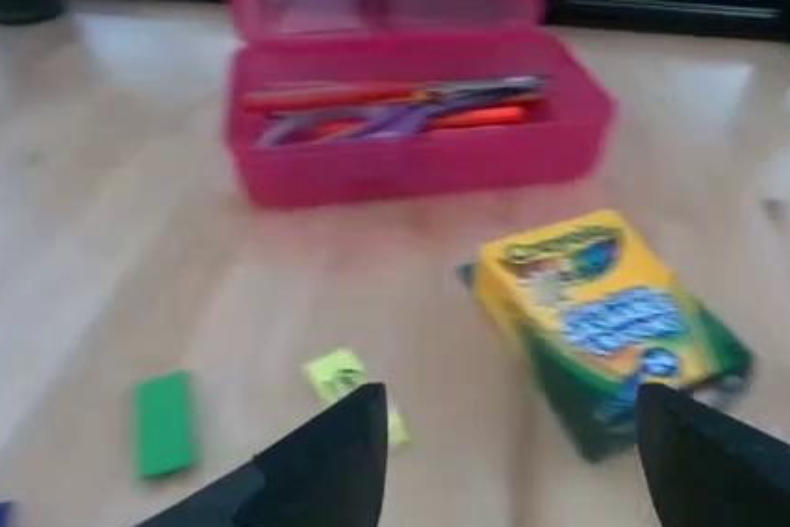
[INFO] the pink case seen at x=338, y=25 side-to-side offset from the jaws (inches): left 3.8
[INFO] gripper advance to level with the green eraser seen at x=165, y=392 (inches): 4.3
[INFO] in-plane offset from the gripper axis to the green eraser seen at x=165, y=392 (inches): left 4.9, down 2.1
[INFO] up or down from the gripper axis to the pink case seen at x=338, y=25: up
